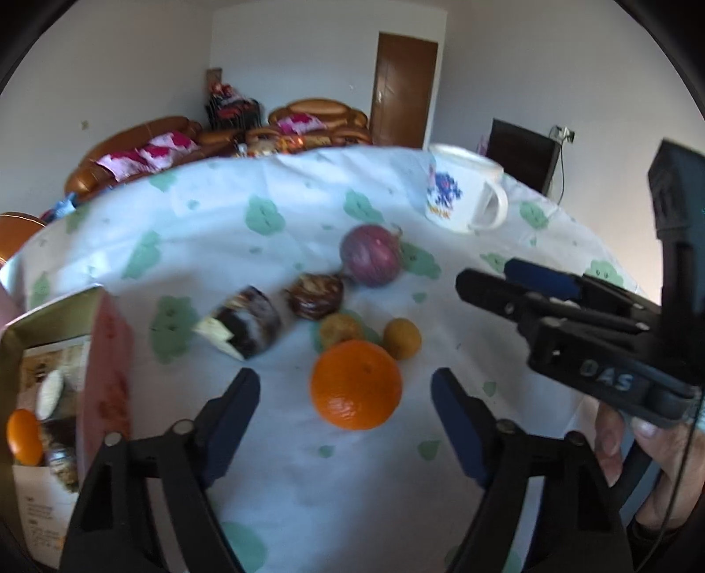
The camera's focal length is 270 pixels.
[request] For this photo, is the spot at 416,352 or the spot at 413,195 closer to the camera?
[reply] spot at 416,352
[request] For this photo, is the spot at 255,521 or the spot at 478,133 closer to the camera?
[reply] spot at 255,521
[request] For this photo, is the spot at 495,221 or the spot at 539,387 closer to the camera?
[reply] spot at 539,387
